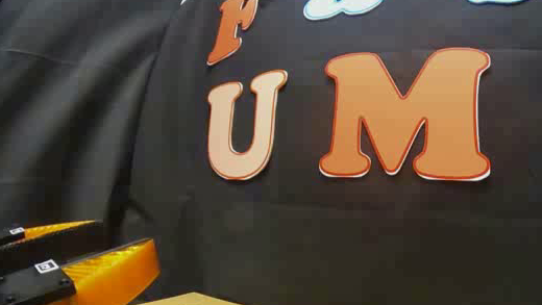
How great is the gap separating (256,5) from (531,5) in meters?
0.79

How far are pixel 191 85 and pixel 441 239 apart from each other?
95.8cm

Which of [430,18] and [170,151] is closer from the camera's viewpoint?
[430,18]

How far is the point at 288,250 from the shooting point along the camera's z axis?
779mm

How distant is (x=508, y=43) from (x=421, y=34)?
192mm

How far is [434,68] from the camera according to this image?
612mm

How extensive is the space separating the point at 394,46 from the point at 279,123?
34.2cm

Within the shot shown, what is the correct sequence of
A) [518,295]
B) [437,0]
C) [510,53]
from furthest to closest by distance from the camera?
[437,0], [510,53], [518,295]

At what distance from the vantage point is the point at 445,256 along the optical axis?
551mm

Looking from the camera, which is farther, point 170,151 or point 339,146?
point 170,151

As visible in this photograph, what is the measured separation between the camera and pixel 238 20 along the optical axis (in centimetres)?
103.5

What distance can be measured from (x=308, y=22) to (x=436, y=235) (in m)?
0.70

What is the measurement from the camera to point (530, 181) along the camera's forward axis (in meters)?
0.47

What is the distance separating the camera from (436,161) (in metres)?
0.58

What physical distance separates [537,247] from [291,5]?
3.143ft

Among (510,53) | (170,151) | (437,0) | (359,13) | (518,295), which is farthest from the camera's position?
(170,151)

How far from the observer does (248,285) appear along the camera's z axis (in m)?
0.85

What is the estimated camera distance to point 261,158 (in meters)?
0.86

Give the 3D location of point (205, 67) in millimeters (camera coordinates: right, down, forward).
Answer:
(-250, -328, 1099)

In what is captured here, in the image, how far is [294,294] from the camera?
0.76m

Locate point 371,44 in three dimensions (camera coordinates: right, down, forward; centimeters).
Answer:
(20.9, -29.3, 71.8)

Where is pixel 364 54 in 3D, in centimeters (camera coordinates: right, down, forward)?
(19.3, -26.0, 71.9)

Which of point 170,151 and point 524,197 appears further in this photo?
point 170,151
